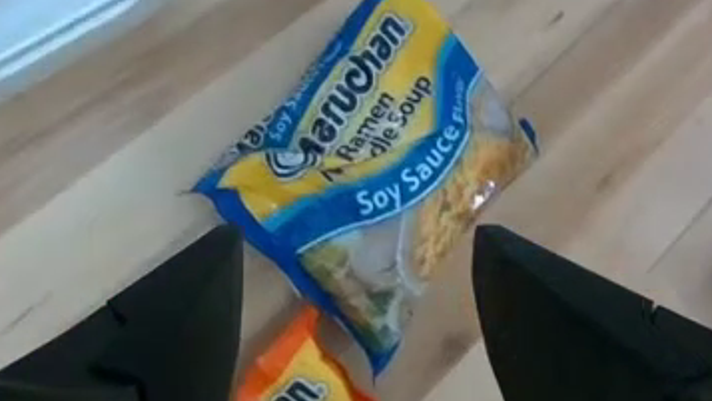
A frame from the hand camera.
the blue packet at 367,168 range from camera (cm):
26.6
the spot at pixel 52,328 or the spot at pixel 413,356 in front:
spot at pixel 52,328
the spot at pixel 246,320-to-spot at pixel 669,248 depth gap (cm):
9.2
estimated depth of the spot at pixel 40,222 (cm):
25.1
the spot at pixel 381,144 z distance from camera (cm):
26.4
